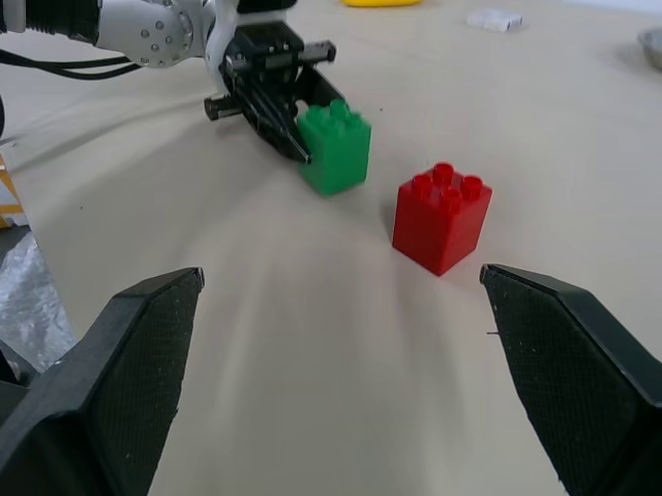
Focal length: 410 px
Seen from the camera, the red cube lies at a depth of 18.0 centimeters.
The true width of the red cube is 4.2 centimeters.
